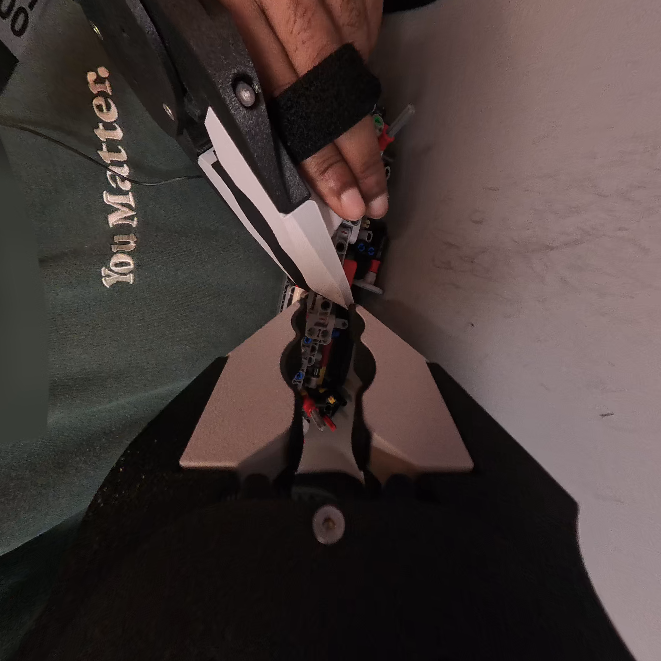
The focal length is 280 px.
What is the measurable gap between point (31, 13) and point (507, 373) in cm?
22.6

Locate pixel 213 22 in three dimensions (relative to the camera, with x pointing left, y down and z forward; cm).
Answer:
(3.2, -8.5, 7.6)

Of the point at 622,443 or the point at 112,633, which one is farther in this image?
the point at 622,443

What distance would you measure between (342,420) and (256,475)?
0.578ft

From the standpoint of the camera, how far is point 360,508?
0.052 meters

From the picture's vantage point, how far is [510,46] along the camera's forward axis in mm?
132

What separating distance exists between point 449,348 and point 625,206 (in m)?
0.085

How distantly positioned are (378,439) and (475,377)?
9.0 centimetres

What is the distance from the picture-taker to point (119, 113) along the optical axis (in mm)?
155

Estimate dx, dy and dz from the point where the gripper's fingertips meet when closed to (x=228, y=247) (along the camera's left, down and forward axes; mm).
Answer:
(72, -45, 44)

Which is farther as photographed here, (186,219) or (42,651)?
(186,219)

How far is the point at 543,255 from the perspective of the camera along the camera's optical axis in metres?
0.115

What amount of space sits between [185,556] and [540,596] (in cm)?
5.6

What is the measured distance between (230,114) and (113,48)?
75mm

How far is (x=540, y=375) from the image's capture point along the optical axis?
114 mm

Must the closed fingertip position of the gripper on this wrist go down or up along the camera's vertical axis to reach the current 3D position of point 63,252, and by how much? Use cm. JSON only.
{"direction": "up", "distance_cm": 2.9}

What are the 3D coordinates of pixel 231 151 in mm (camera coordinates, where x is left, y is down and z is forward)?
(37, -67, 103)

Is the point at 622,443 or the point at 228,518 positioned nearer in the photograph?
the point at 228,518

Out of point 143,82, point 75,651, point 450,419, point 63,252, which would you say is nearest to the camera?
point 75,651

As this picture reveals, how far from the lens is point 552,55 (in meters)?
0.117

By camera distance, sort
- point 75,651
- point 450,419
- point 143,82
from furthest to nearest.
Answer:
1. point 143,82
2. point 450,419
3. point 75,651

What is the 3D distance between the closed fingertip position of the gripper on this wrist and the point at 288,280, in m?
0.083

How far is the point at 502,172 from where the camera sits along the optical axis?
132mm

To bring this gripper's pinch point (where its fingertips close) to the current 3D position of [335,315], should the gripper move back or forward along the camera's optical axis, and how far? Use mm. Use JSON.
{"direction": "forward", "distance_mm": 21}

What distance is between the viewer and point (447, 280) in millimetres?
153

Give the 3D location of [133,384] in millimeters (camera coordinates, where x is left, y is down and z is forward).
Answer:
(132, 36, 186)

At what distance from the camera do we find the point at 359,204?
0.124 m
